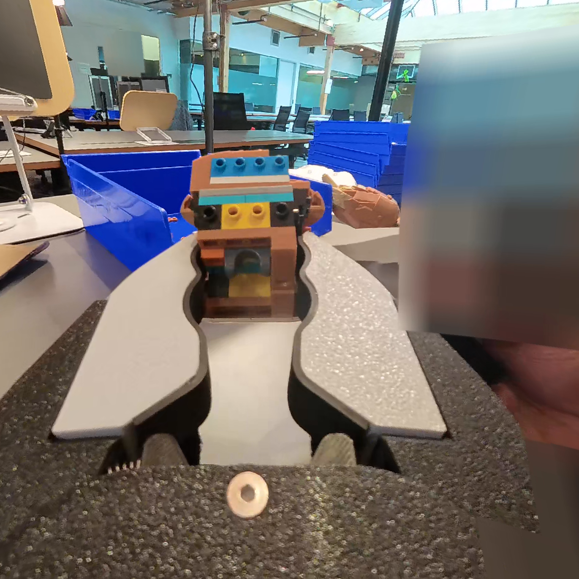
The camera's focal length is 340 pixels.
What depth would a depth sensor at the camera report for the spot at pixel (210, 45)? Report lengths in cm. Roughly 72.5 centimeters
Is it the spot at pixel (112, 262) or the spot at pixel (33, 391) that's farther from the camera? The spot at pixel (112, 262)
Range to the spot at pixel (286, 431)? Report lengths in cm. Roughly 21.8 centimeters
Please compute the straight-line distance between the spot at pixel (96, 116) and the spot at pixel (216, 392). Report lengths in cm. Roughly 448.2 centimeters
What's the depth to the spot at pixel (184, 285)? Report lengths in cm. Roughly 9.5 centimeters
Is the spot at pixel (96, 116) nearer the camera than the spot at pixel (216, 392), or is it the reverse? The spot at pixel (216, 392)
